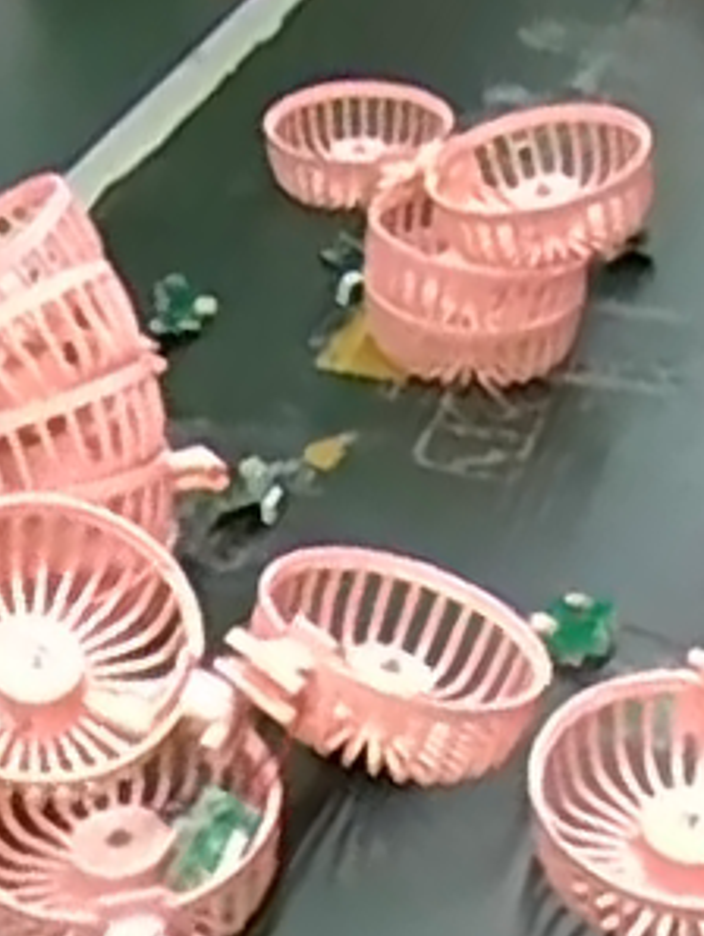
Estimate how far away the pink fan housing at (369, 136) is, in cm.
89.2
